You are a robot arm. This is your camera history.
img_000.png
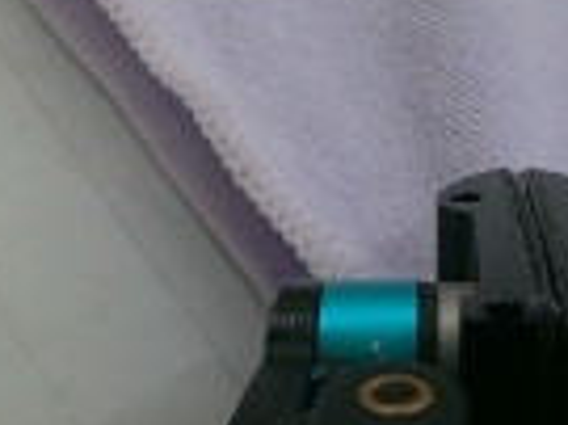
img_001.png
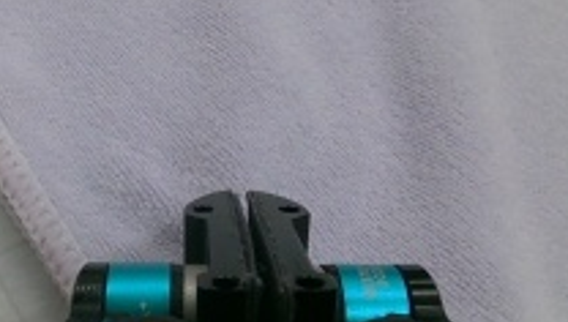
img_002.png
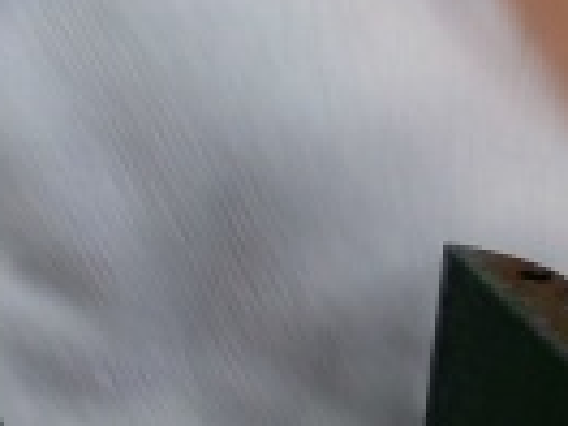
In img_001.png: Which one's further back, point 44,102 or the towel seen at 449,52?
towel seen at 449,52
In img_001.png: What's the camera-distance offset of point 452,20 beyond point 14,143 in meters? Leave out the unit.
0.081
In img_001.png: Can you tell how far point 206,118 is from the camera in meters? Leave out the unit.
0.123
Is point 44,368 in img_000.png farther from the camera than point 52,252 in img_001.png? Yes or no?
yes
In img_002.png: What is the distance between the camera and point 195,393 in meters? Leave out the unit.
0.180
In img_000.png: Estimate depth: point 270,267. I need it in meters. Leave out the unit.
0.119
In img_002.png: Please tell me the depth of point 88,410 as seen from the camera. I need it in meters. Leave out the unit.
0.175
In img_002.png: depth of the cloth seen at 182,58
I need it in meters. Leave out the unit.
0.196
